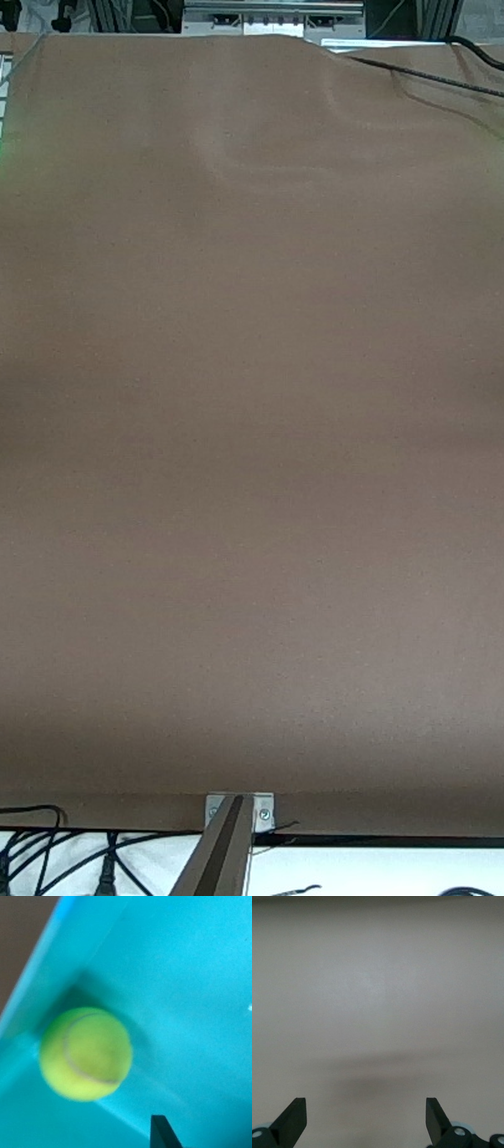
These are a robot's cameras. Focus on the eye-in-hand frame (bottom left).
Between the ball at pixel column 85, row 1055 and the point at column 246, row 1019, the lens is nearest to the ball at pixel column 85, row 1055.
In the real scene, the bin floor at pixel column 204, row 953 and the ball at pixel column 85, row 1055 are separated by 10.5 cm, point to point.
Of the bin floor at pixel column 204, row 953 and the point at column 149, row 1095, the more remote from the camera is the point at column 149, row 1095.
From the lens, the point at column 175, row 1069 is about 24.1 cm away.
